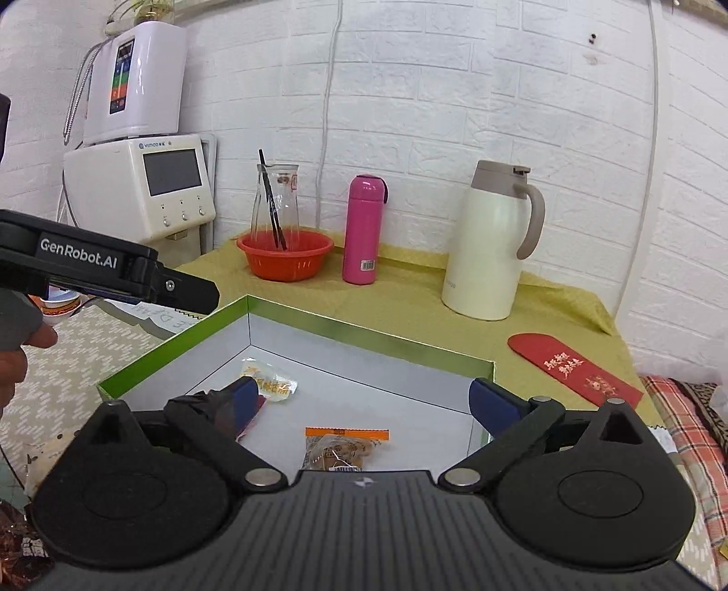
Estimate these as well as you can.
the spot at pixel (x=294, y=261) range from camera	57.8cm
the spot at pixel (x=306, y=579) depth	3.1cm
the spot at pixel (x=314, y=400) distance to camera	32.6cm
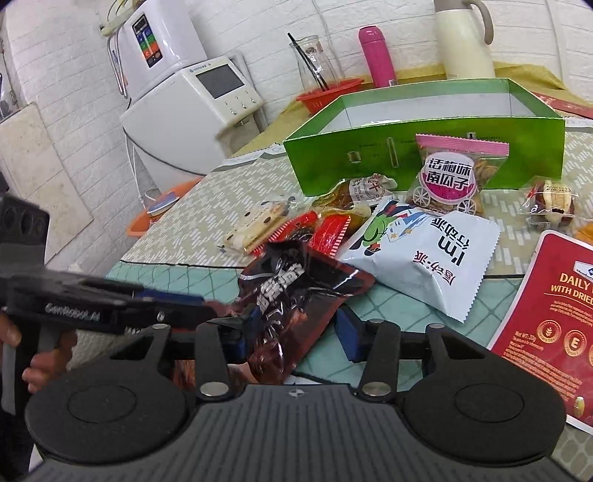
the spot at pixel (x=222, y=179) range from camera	49.2cm
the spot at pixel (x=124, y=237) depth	92.1cm
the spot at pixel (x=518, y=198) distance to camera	18.2cm
